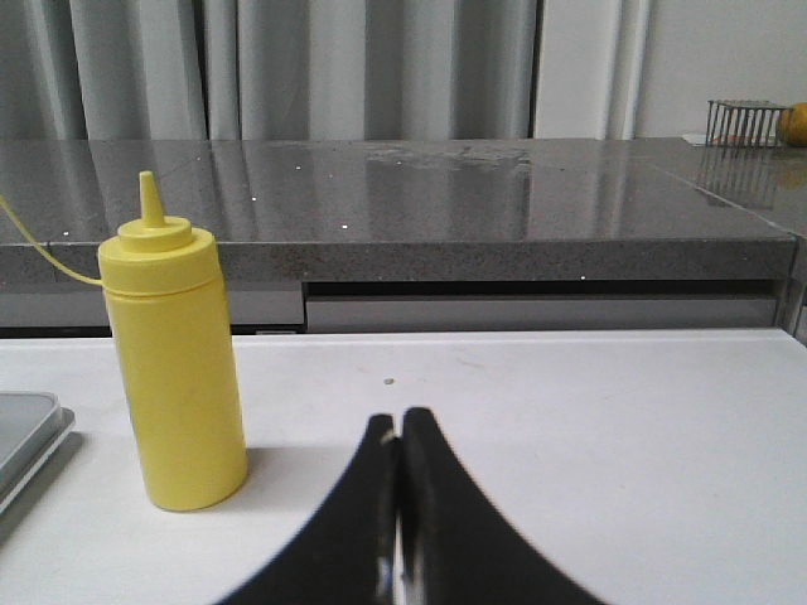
| the bottle overall length | 200 millimeters. |
| the bottle camera distance | 322 millimeters. |
